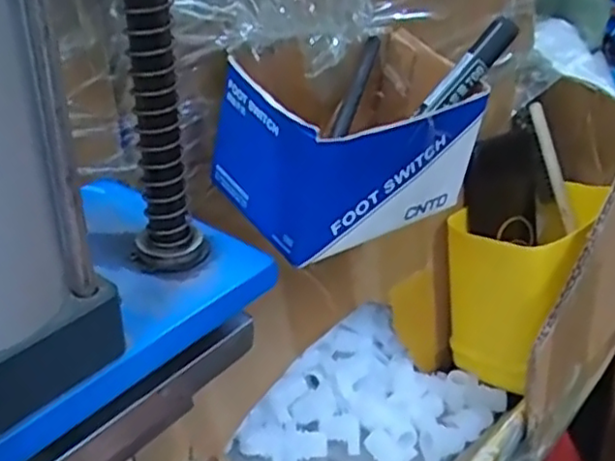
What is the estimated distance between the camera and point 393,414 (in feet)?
1.66

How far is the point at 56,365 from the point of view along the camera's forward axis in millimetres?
228

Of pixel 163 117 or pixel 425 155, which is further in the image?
pixel 425 155

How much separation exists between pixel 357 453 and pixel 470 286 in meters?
0.15

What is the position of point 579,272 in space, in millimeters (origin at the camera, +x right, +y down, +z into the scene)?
(185, 29, 455)

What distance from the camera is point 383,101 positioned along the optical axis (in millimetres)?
410

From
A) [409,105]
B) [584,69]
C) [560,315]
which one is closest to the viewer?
[409,105]

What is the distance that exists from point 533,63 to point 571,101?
0.151ft

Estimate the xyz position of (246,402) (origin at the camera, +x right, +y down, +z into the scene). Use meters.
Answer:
(-0.041, 0.117, 0.465)

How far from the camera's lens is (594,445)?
1.21 m

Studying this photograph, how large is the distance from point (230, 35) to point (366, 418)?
0.30 metres

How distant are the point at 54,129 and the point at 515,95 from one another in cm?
45.4

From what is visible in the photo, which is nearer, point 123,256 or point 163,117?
point 163,117

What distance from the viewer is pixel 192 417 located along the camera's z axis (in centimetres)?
44.9

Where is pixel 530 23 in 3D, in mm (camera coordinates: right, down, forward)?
(179, -166, 541)

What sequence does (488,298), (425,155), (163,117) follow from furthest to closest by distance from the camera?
(488,298), (425,155), (163,117)

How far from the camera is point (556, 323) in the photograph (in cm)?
45.0

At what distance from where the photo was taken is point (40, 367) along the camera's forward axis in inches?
8.77

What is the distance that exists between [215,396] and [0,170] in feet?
0.94

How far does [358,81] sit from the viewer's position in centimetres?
36.6

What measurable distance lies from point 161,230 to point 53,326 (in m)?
0.08

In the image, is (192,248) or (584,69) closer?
(192,248)

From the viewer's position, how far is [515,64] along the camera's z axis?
53.7 centimetres
